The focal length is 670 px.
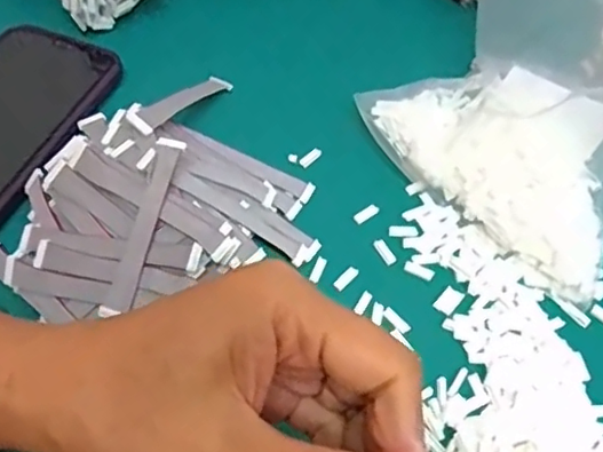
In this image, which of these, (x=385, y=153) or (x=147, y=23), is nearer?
(x=385, y=153)

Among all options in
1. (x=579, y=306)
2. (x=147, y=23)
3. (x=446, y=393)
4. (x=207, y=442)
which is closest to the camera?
(x=207, y=442)

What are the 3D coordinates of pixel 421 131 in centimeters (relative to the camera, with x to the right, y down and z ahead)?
(6.1, -4.9, 36.0)

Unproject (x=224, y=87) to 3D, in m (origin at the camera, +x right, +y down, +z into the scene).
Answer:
(-0.045, -0.079, 0.391)

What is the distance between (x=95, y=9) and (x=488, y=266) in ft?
0.872

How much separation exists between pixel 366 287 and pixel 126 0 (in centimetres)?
23.6

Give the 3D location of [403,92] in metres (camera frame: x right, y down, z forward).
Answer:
(0.054, -0.072, 0.375)

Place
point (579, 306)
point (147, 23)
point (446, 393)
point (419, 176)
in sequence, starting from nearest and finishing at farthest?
point (446, 393), point (579, 306), point (419, 176), point (147, 23)

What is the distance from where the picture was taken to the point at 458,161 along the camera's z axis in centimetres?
34.7

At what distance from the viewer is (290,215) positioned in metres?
0.339

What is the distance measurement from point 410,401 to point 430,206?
182mm

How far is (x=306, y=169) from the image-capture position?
0.365 metres

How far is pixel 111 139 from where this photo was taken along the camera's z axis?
32.5cm

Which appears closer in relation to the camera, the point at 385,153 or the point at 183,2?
the point at 385,153

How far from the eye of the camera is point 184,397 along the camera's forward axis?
0.171 meters

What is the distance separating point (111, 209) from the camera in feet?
0.975

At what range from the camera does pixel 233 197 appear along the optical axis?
0.320 meters

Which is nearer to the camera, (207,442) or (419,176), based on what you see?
(207,442)

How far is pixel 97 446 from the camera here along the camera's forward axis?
6.72 inches

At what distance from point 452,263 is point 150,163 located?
15.3cm

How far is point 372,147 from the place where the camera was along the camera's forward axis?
37.7cm

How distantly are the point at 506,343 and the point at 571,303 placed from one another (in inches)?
1.67

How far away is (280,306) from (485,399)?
0.146m
